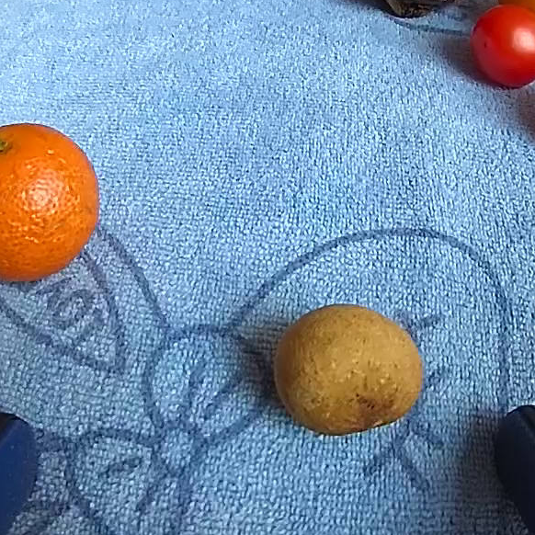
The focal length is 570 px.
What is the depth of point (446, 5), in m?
0.195
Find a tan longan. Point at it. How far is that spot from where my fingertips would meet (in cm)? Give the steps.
Where the fingertips would meet: at (265, 402), depth ≈ 13.1 cm
Tan longan: at (347, 369), depth ≈ 9.5 cm
Ahead = object depth - fingertip depth = 9.5 - 13.1 = -3.6 cm
Right of the fingertips ≈ 1.4 cm
Down from the fingertips ≈ -1.5 cm
Total distance = √(ahead² + right² + down²) = √((-3.6)² + 1.4² + (-1.5)²) = 4.1 cm
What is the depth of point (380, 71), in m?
0.170
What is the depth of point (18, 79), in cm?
17.4
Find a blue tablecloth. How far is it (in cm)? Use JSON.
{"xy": [235, 128], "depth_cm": 15.7}
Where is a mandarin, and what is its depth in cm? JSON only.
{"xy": [21, 201], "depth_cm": 11.4}
